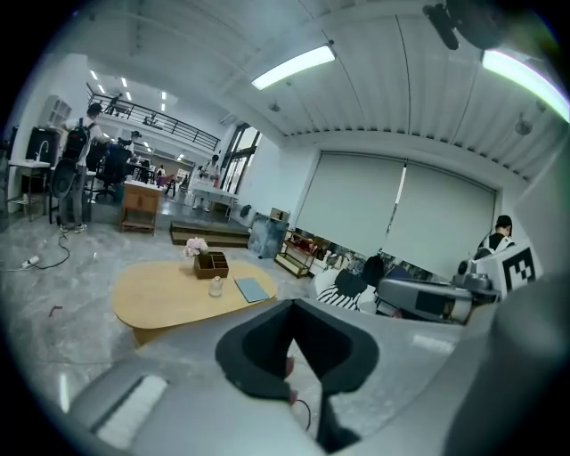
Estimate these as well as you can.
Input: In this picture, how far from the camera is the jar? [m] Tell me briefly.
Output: Looks like 0.61 meters.
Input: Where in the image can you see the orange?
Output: I don't see the orange anywhere in the frame.
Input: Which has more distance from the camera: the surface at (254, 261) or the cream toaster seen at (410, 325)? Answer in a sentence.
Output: I don't see the cream toaster anywhere in the frame.
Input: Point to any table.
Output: (170, 298)
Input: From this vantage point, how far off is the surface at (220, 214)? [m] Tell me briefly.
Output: Around 3.45 meters.
